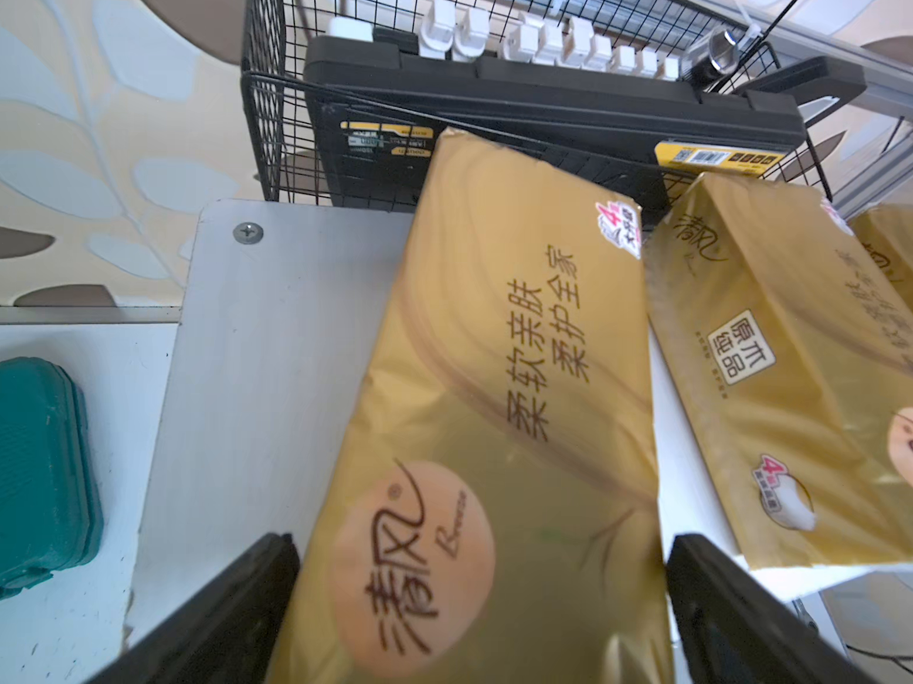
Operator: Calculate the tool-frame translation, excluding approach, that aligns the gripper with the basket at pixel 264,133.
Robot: You'd move 96 mm left and 83 mm up.
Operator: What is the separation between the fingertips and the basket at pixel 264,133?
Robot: My estimate: 180 mm.
